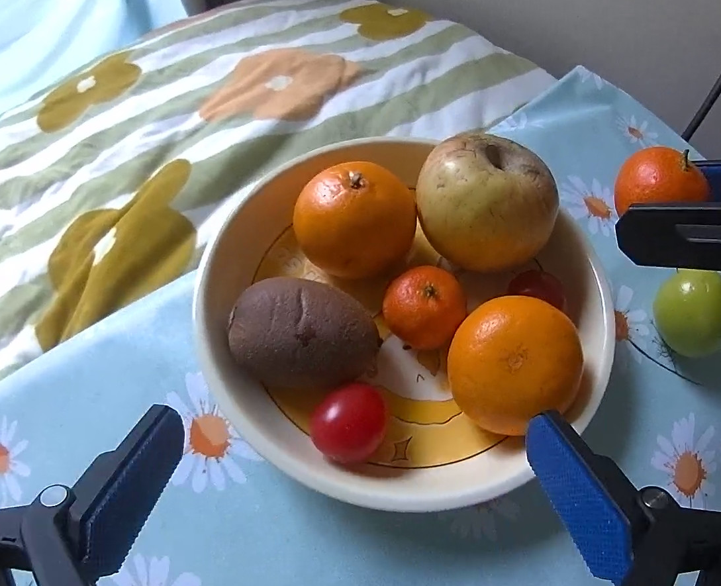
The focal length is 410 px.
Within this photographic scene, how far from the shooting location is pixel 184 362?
192 millimetres

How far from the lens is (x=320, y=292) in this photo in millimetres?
168

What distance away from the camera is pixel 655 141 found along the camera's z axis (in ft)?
1.014

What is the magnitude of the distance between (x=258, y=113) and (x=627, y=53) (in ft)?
2.444

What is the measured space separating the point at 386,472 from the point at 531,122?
30.8cm

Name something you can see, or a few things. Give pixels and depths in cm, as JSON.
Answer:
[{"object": "large yellowish apple", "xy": [486, 206], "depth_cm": 16.2}, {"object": "red tomato", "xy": [348, 422], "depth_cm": 14.7}, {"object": "brown kiwi", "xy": [300, 332], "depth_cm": 15.5}, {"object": "cream bowl", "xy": [241, 418], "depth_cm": 14.3}]

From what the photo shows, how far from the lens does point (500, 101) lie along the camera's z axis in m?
0.588

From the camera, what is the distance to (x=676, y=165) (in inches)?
3.58

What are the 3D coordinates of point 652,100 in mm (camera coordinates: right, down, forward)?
(612, -401, 620)

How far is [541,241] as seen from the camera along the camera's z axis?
176 millimetres

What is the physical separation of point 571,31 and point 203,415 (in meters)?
0.974

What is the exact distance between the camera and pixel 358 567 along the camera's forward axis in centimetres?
14.4

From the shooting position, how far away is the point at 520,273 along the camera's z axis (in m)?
0.190

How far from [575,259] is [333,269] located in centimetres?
12.5

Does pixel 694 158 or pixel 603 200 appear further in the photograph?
pixel 694 158

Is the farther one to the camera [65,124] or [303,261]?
[65,124]

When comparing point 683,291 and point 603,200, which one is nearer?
point 683,291

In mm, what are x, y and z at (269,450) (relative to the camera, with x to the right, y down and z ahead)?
(-33, 57, 138)
